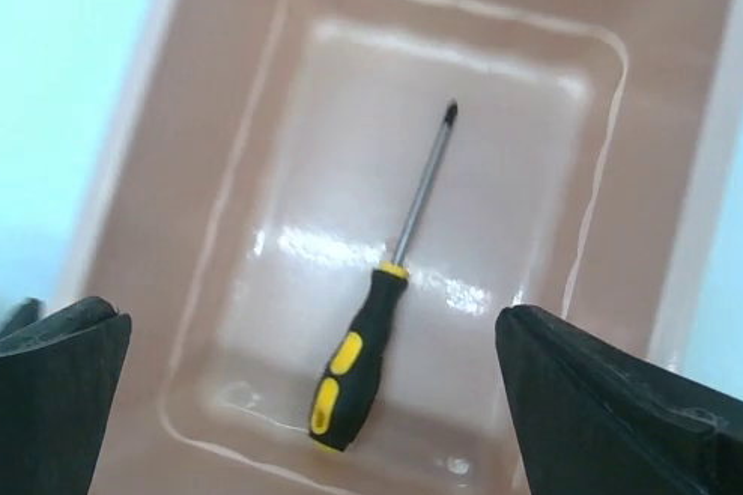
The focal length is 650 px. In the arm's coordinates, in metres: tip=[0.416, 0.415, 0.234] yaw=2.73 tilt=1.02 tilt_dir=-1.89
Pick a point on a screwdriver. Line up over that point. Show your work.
Screwdriver: pixel (358, 354)
Where the gripper would land: (370, 320)
Error right in the image ≈ -0.005 m
Error up in the image ≈ -0.018 m
Image right, in the arm's axes = (cos(yaw), sin(yaw)) = (cos(2.73), sin(2.73)) = (-0.916, 0.400)
Image up, in the arm's axes = (-sin(yaw), cos(yaw)) = (-0.400, -0.916)
Move = error right * image right + error up * image up = -0.005 * (-0.916, 0.400) + (-0.018) * (-0.400, -0.916) = (0.012, 0.014) m
New position = tip + move = (0.416, 0.415) + (0.012, 0.014) = (0.428, 0.429) m
Length of the move = sqrt(0.012^2 + 0.014^2) = 0.018 m
Lined up before moving (within 0.02 m)? 0.018 < 0.02, so yes
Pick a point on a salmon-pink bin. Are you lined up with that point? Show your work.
Salmon-pink bin: pixel (728, 131)
Where the gripper would land: (370, 320)
Error right in the image ≈ 0.132 m
Error up in the image ≈ 0.063 m
Image right, in the arm's axes = (cos(yaw), sin(yaw)) = (cos(2.73), sin(2.73)) = (-0.916, 0.400)
Image up, in the arm's axes = (-sin(yaw), cos(yaw)) = (-0.400, -0.916)
Move = error right * image right + error up * image up = 0.132 * (-0.916, 0.400) + 0.063 * (-0.400, -0.916) = (-0.146, -0.005) m
New position = tip + move = (0.416, 0.415) + (-0.146, -0.005) = (0.270, 0.410) m
Length of the move = sqrt((-0.146)^2 + (-0.005)^2) = 0.146 m
Lined up (within 0.02 m)? 0.146 >= 0.02, so no
